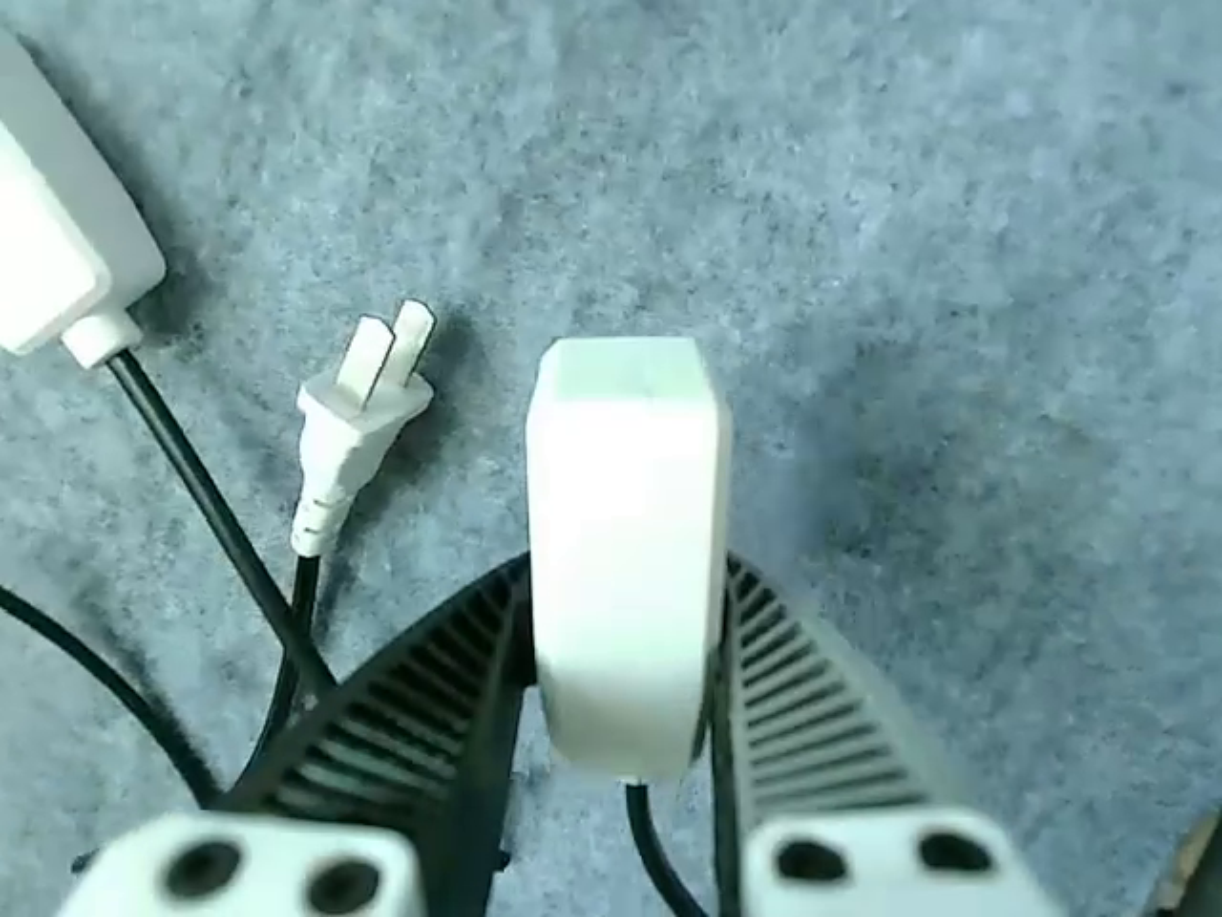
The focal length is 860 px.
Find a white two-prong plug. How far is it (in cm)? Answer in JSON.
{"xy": [358, 405], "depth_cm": 14.4}
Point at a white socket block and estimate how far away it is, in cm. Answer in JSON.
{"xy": [631, 419], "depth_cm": 9.6}
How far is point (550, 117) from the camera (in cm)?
14.0
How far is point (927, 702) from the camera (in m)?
0.162
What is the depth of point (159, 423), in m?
0.154
